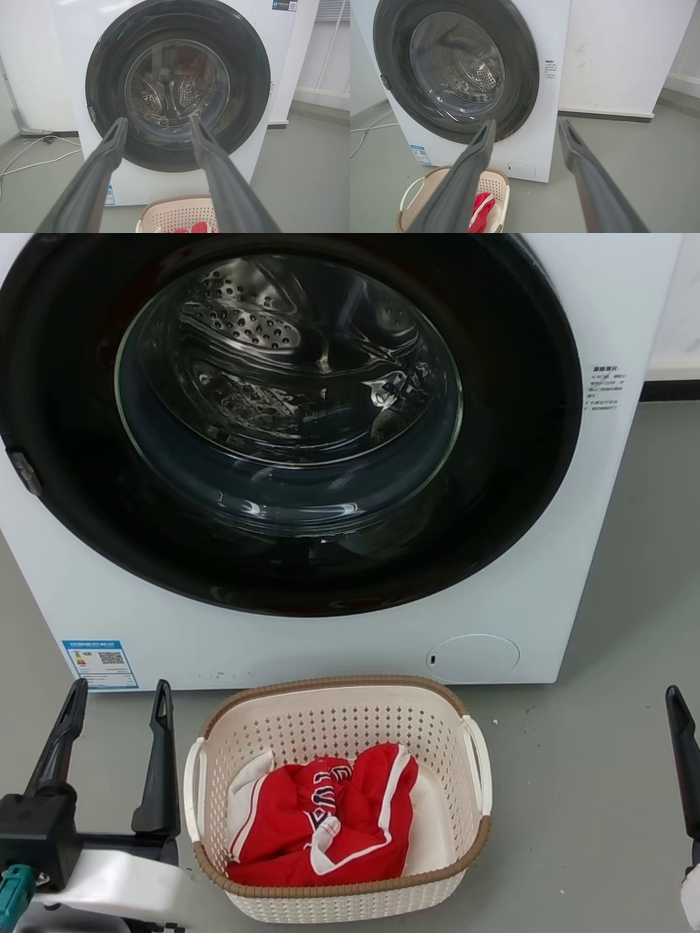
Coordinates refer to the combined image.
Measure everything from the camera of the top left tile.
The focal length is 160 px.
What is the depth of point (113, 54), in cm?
38.5
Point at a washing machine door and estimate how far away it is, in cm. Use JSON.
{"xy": [246, 81], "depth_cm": 42.2}
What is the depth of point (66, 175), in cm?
82.4
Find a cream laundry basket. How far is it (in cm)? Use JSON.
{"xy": [179, 207], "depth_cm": 53.5}
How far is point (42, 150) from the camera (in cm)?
101.5
